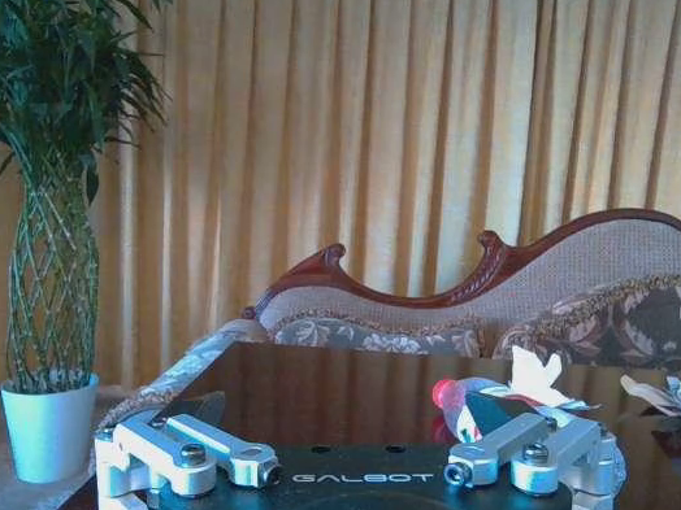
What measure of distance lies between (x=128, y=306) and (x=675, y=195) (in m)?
2.635

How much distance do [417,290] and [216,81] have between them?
4.489 ft

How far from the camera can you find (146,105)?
2.100 m

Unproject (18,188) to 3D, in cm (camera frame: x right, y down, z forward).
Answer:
(-156.0, -32.2, 242.9)

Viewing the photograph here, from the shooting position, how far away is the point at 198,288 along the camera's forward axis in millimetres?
2517

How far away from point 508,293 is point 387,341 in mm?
518

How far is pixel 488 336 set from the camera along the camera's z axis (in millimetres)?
1761

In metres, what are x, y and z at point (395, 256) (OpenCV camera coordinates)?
(0.258, 0.008, 2.433)

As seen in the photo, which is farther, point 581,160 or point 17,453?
point 581,160

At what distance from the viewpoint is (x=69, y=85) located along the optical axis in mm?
1685

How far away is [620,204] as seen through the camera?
2.408 meters

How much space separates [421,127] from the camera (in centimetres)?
239.7

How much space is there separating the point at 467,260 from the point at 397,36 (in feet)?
3.502

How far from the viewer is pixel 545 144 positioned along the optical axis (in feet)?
7.966

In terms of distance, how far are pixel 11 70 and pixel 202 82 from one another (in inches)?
36.91

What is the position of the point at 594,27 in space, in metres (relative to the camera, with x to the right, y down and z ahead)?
(1.137, -1.018, 2.385)

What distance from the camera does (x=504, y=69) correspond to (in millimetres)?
2371

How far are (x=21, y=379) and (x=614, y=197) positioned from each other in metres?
2.611

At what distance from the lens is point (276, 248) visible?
247.3cm

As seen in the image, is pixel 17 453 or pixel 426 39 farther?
pixel 426 39

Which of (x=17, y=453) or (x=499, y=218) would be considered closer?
(x=17, y=453)
